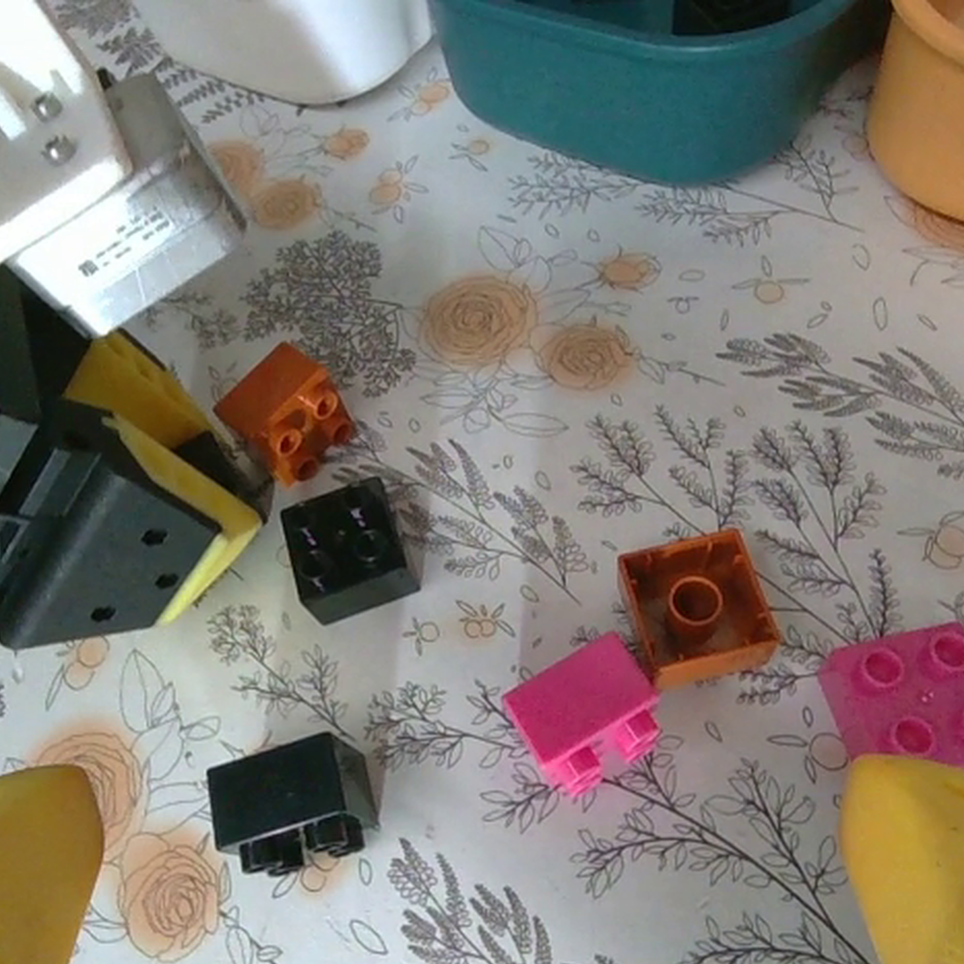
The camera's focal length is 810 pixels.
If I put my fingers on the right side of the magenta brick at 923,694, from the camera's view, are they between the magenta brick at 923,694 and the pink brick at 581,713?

no

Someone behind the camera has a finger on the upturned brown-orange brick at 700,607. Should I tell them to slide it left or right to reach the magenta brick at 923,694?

right

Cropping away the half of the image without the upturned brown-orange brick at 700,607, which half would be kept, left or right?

right

